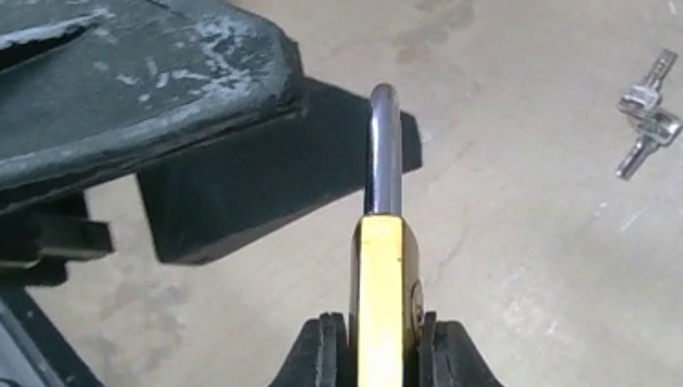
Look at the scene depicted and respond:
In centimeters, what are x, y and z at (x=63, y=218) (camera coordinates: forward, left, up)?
(19.7, 6.7, -0.6)

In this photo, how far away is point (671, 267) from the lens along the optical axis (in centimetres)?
36.7

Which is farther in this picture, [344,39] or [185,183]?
[344,39]

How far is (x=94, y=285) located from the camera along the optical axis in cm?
59.3

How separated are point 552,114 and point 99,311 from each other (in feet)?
1.142

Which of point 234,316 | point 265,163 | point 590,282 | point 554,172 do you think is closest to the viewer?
point 265,163

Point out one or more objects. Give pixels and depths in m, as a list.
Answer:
- key (647, 114): 0.398 m
- padlock (382, 294): 0.125 m

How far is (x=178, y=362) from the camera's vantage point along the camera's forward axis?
521mm

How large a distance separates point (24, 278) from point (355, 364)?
11.1cm

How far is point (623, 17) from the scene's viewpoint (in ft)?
1.410

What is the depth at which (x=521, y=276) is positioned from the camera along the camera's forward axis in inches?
16.08

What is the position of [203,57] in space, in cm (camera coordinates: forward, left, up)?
(12.5, 2.1, 2.1)

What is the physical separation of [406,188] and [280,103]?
35.0cm

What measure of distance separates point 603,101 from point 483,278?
0.115 m

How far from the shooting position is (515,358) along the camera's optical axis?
0.394 meters

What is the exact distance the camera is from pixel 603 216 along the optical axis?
395 mm

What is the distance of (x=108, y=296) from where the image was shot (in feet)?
1.904

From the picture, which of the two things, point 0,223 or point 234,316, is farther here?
point 234,316
